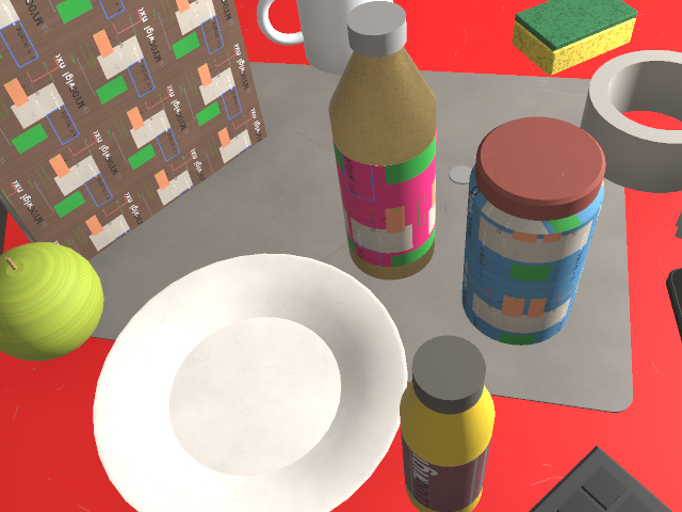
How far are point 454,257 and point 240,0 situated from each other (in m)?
0.394

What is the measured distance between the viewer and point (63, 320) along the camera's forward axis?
42.2cm

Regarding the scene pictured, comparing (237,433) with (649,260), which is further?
(649,260)

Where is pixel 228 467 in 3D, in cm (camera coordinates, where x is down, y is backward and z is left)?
(12.2, -40.0, 6.5)

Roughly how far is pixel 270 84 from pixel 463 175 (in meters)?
0.204

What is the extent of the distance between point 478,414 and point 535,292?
0.363 ft

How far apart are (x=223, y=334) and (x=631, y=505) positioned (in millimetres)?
259

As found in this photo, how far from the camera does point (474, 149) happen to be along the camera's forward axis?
0.544 m

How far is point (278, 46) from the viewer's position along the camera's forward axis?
0.656 meters

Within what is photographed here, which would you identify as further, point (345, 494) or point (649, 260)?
point (649, 260)

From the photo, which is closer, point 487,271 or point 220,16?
point 487,271

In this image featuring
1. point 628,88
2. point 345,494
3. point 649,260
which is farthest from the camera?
point 628,88

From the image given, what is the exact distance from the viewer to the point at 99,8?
413 mm

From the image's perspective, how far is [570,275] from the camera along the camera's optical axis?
381 mm

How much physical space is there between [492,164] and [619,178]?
0.199 metres

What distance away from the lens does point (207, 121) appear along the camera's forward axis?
0.521 metres

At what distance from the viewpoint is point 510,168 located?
0.346 m

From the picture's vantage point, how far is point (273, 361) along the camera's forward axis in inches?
17.35

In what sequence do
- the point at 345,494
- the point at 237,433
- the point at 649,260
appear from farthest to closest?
1. the point at 649,260
2. the point at 237,433
3. the point at 345,494

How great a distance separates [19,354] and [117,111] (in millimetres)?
168

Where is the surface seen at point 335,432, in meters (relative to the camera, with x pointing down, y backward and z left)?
(0.103, -0.405, 0.003)

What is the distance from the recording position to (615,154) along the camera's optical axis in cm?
49.1

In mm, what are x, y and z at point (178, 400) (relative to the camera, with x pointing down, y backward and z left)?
(90, -430, 101)
